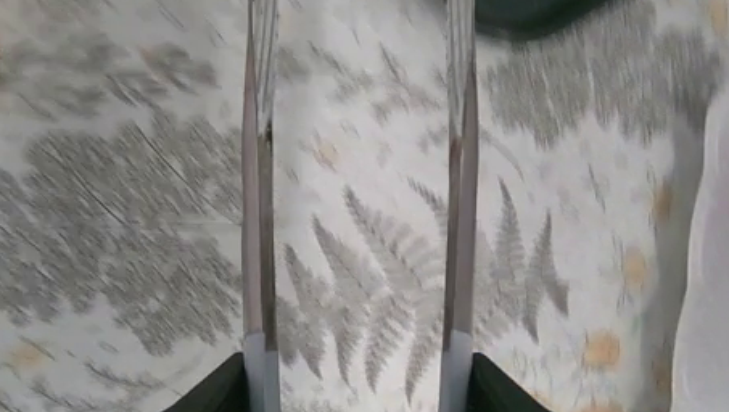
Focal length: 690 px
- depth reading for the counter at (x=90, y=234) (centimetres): 30.5
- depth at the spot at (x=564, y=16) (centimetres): 31.7
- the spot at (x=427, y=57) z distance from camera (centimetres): 32.6
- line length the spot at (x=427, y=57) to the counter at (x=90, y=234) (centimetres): 17.1
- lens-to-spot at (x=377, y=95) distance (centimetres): 32.2
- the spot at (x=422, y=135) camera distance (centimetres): 32.4
